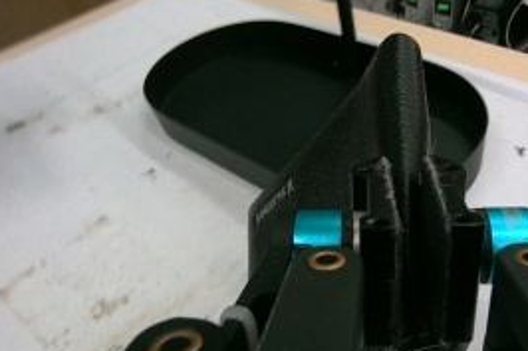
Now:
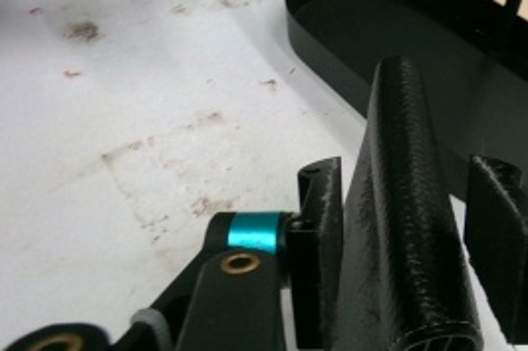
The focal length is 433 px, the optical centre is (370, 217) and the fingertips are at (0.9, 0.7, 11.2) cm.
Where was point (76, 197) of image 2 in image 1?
out of view
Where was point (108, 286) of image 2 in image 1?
out of view
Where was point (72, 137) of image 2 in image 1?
out of view
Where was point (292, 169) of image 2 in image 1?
[181, 247]
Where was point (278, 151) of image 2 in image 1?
[166, 234]
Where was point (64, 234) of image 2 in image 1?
out of view
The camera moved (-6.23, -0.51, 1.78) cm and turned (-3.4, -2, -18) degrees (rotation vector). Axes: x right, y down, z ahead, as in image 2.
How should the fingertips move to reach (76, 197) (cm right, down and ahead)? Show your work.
Same point in image 1: out of view, so can't triangulate
Estimated depth ≈ 23.5 cm
Right of the camera = (x - centre x) × depth / focal length = (76 - 370) × 23.5 / 433 = -16.0 cm
Down from the camera = (y - centre y) × depth / focal length = (197 - 217) × 23.5 / 433 = -1.1 cm
Offset = (right, down, depth) - fingertips = (-16.0, -1.1, 23.5) - (0.9, 0.7, 11.2) = (-16.9, -1.8, 12.3) cm
Between the fingers? no
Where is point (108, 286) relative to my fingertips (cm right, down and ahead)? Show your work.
Same point in image 1: out of view, so can't triangulate
Estimated depth ≈ 20.5 cm
Right of the camera = (x - centre x) × depth / focal length = (108 - 370) × 20.5 / 433 = -12.4 cm
Down from the camera = (y - centre y) × depth / focal length = (286 - 217) × 20.5 / 433 = 3.3 cm
Offset = (right, down, depth) - fingertips = (-12.4, 3.3, 20.5) - (0.9, 0.7, 11.2) = (-13.3, 2.6, 9.3) cm
Between the fingers? no
